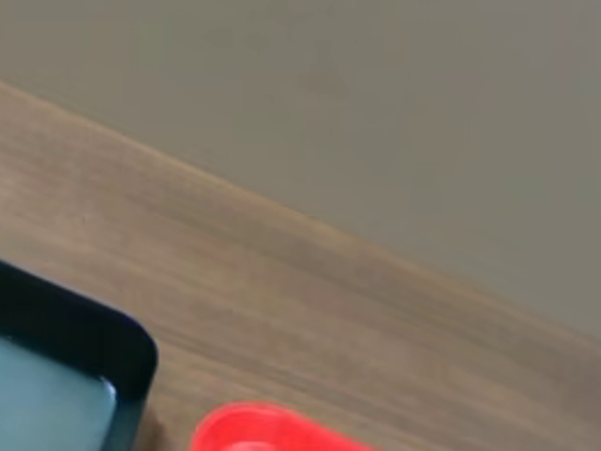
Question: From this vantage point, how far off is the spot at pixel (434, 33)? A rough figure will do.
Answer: About 584 millimeters.

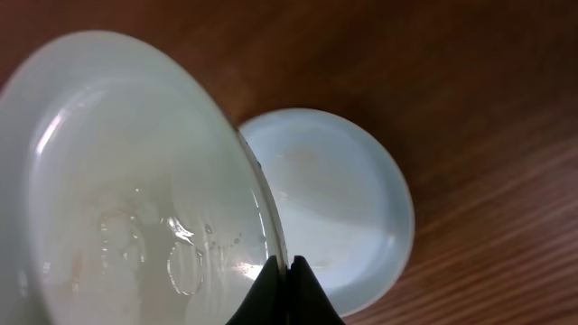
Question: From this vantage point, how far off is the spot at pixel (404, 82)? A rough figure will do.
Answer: About 234 millimeters.

